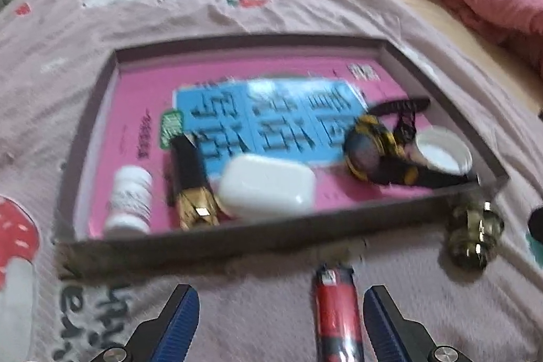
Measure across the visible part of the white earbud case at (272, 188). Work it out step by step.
Real size: about 5.6 cm
Edges: (218, 186), (315, 191)
Size in the image = sqrt((315 - 218)^2 + (191 - 186)^2) = 97 px
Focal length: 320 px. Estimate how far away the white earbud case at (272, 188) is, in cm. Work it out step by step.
Depth = focal length * real size / size in the image = 320 * 5.6 / 97 = 18.5 cm
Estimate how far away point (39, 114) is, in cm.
23.0
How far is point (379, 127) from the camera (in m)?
0.194
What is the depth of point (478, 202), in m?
0.213
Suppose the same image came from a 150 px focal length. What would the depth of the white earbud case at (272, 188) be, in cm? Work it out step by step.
Depth = focal length * real size / size in the image = 150 * 5.6 / 97 = 8.7 cm
